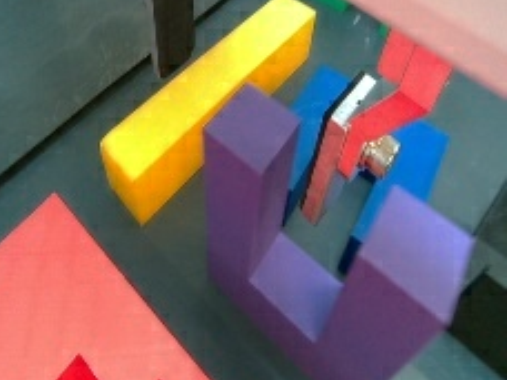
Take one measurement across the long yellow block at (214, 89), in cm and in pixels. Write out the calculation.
Real span: about 19.9 cm
Opposite edges: (114, 190), (301, 3)
Apparent span = sqrt((301 - 114)^2 + (190 - 3)^2) = 264 px
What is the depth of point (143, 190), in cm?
22.3
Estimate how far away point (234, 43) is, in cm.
27.7
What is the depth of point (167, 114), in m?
0.239
